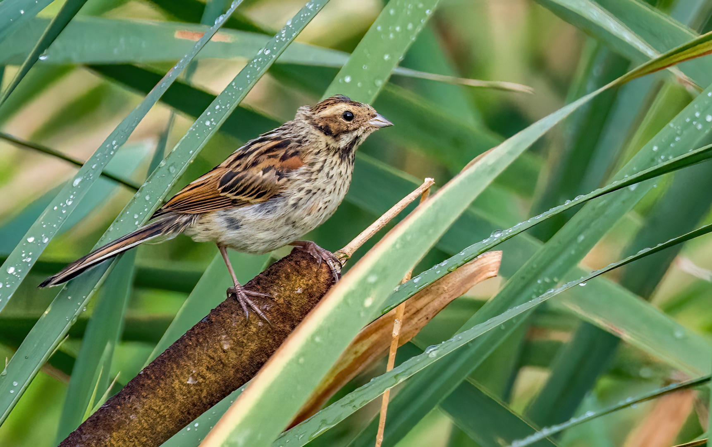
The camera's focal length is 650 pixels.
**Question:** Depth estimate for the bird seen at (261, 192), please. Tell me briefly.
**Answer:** Around 27 centimeters.

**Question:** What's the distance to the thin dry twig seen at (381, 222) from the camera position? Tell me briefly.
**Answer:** It's about 21 centimeters away.

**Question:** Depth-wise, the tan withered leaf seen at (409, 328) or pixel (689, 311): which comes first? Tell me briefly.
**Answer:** It looks like the tan withered leaf seen at (409, 328) is nearer.

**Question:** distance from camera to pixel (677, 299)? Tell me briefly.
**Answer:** It's 33 centimeters away.

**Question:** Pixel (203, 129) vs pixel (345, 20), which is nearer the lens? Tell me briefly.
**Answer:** Pixel (203, 129) sits closer.

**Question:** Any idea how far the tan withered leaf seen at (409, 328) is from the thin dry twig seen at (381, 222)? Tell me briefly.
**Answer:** Estimated: 4 centimeters.

